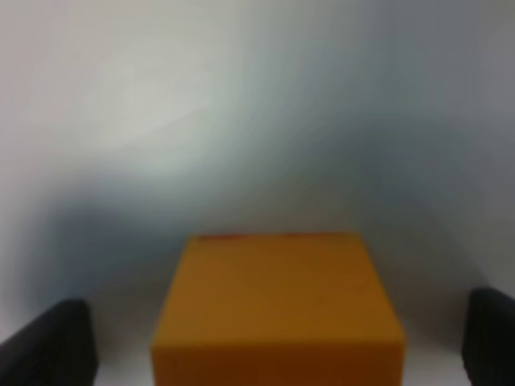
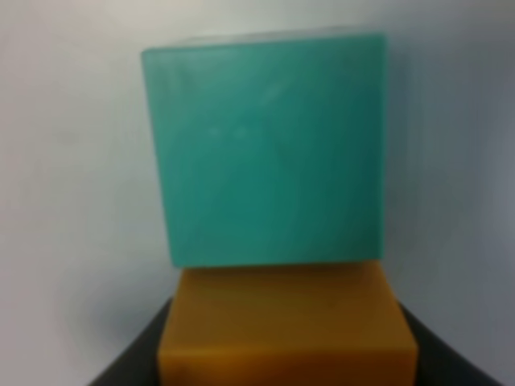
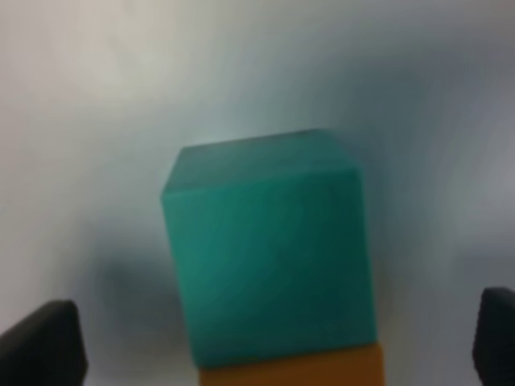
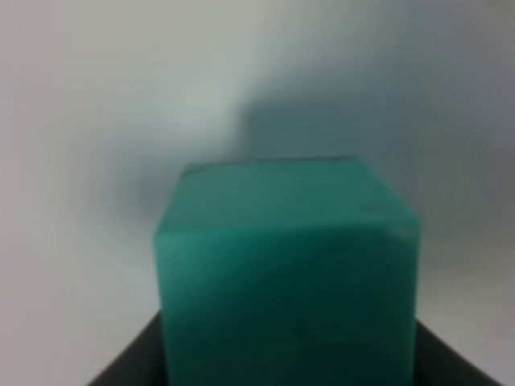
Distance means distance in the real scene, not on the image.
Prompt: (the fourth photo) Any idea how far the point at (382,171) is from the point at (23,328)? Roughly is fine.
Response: ~139 mm

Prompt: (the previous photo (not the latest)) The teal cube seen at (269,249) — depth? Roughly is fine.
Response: ~105 mm

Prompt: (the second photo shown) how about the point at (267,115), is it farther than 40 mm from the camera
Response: yep

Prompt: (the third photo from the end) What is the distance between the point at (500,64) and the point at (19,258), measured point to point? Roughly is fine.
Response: ~137 mm

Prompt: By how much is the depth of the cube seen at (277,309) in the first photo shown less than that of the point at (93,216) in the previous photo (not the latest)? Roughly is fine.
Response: 52 mm

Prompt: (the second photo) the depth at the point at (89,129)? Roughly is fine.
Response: ~127 mm

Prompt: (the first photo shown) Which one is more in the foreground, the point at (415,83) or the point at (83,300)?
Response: the point at (415,83)

